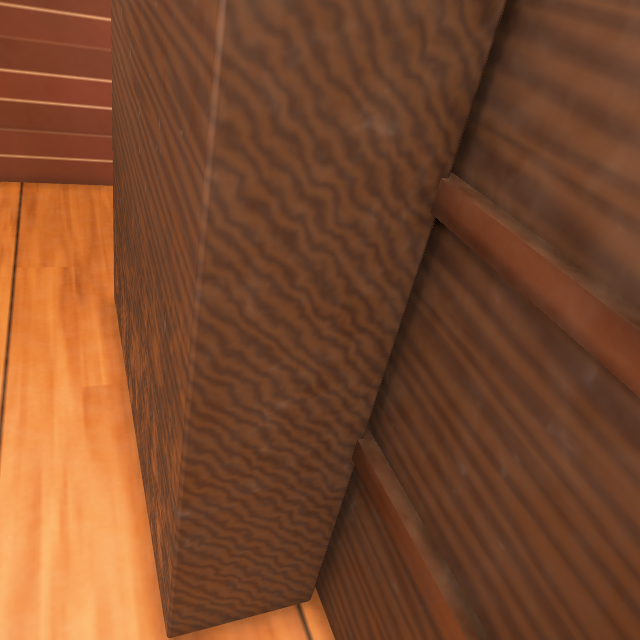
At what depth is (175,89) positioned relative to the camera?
469 mm

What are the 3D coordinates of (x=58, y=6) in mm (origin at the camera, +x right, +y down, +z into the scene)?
(-687, -823, 1496)

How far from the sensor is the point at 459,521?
1.618 feet

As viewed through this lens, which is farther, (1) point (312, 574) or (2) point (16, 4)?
(2) point (16, 4)

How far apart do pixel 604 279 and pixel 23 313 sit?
3.869ft

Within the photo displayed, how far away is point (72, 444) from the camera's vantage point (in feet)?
3.13

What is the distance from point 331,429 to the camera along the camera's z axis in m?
0.60

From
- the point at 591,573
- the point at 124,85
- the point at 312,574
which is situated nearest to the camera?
the point at 591,573

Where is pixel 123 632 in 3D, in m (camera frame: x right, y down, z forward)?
(-0.250, 0.398, 0.726)

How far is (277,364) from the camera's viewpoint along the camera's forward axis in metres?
0.51

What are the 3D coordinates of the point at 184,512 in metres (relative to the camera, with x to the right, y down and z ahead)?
(-0.140, 0.199, 0.589)

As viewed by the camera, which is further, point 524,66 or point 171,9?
point 171,9

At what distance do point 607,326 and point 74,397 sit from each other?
953mm

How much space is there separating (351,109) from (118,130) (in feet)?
2.33

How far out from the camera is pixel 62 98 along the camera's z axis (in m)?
1.62

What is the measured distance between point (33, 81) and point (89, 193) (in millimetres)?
331

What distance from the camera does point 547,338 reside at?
0.39 m

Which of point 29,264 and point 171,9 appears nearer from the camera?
point 171,9

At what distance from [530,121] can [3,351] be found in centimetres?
105.8

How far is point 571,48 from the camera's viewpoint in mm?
359

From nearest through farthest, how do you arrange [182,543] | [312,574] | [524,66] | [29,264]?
[524,66]
[182,543]
[312,574]
[29,264]

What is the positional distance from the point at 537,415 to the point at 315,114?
261 millimetres

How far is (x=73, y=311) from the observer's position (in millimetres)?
1248
